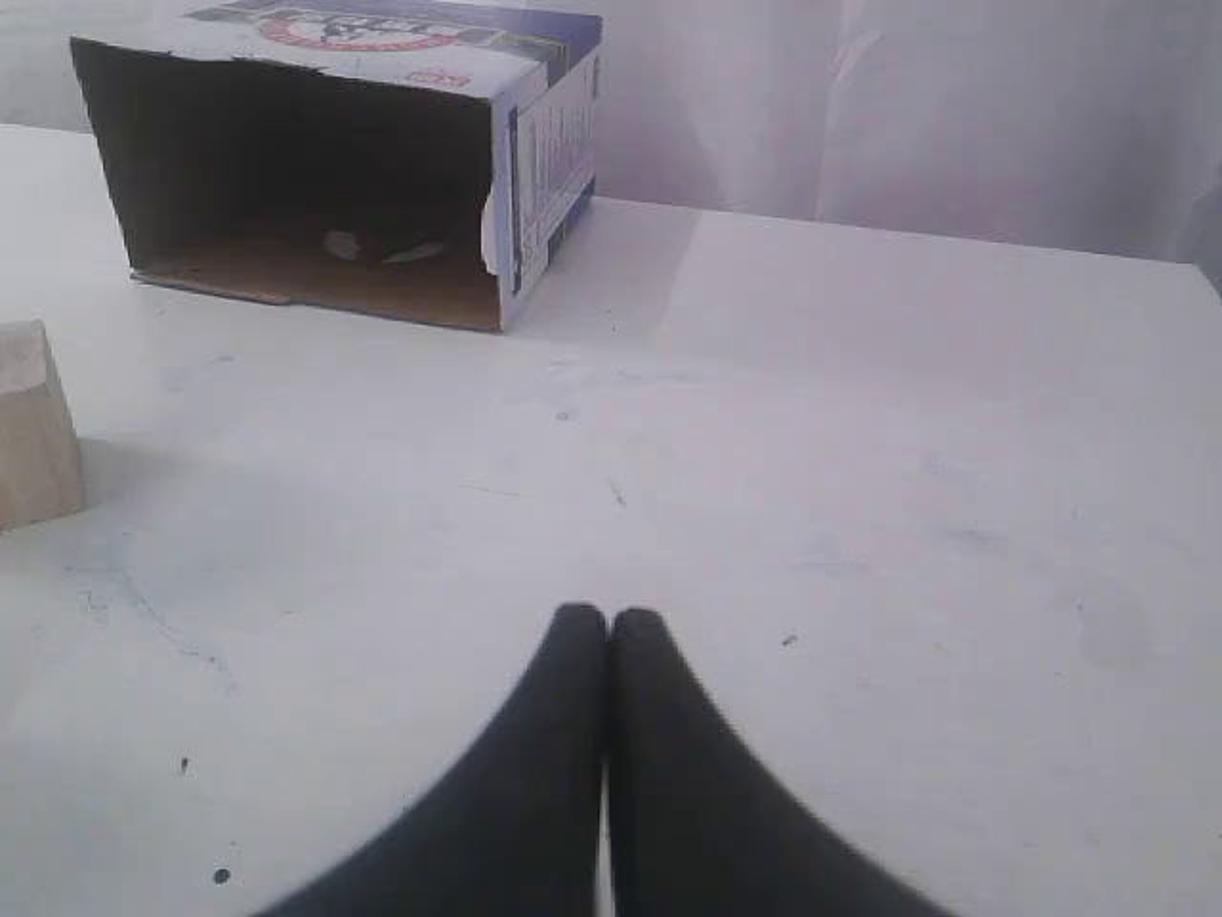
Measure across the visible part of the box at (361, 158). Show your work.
Physical span ≈ 30.8 cm
Edges: (97, 140), (592, 174)
Apparent span = √((592 - 97)² + (174 - 140)²) = 496 px
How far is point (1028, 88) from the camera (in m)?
0.703
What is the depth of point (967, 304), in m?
0.599
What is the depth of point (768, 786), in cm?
7.8
